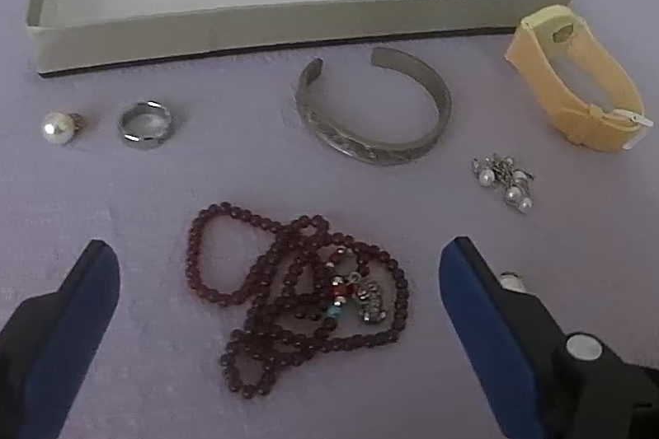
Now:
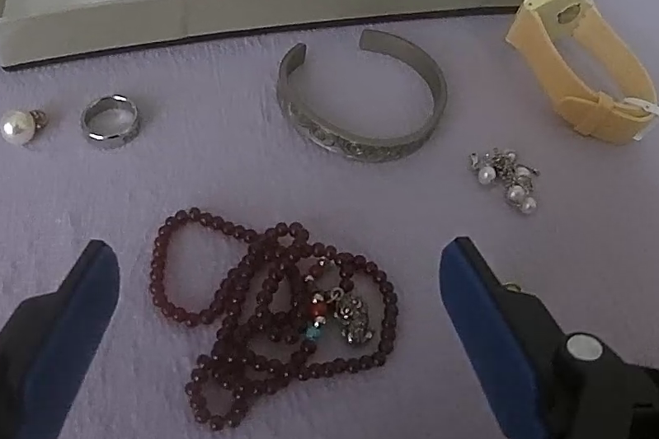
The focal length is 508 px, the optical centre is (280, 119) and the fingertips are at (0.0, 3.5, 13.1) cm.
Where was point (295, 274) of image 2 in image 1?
[317, 261]
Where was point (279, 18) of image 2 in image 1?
[297, 35]
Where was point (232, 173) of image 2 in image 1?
[258, 172]
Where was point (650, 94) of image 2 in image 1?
[637, 106]
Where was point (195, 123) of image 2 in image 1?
[223, 127]
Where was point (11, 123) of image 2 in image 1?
[53, 125]
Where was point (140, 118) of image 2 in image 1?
[173, 122]
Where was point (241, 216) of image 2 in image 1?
[267, 210]
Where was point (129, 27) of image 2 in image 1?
[158, 40]
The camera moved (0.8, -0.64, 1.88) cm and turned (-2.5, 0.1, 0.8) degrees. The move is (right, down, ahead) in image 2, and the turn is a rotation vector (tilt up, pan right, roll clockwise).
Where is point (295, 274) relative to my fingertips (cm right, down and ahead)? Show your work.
Same point in image 1: (317, 261)
Lens distortion: small
Without the rotation = (317, 261) rotated by (2.5, -0.1, -0.8) degrees = (318, 237)
Parallax in y = 237 - 274 = -37 px
Pixels from centre = 237 - 119 = 118 px
Depth = (focal length * move down - pixels from centre * move ahead) / parallax = (508 * (-0.64) - 118 * 1.88) / (-37) = (-325.12 - 221.84) / (-37) = -546.96 / (-37) = 14.8 cm
Right of the camera ≈ 0.5 cm
Down from the camera ≈ 4.7 cm
Offset = (right, down, depth) - fingertips = (0.5, 4.7, 14.8) - (0.0, 3.5, 13.1) = (0.5, 1.2, 1.7) cm
If I closed now, would that point be between the fingertips? maybe
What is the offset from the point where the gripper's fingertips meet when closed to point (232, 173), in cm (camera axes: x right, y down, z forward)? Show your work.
Same point in image 1: (258, 172)
Lens distortion: small
Without the rotation = (258, 172) rotated by (2.5, -0.1, -0.8) degrees = (258, 150)
Parallax in x = 258 - 232 = 26 px
Pixels from centre = 258 - 280 = -22 px
Depth = (focal length * move right - pixels from centre * move ahead) / parallax = (508 * 0.8 - (-22) * 1.88) / 26 = (406.4 - (-41.36)) / 26 = 447.76 / 26 = 17.2 cm
Right of the camera = (x - centre x) * depth / focal length = (232 - 280) * 17.2 / 508 = -1.6 cm
Down from the camera = (y - centre y) * depth / focal length = (173 - 119) * 17.2 / 508 = 1.8 cm
Offset = (right, down, depth) - fingertips = (-1.6, 1.8, 17.2) - (0.0, 3.5, 13.1) = (-1.6, -1.7, 4.1) cm
If I closed now, would that point be between the fingertips? no
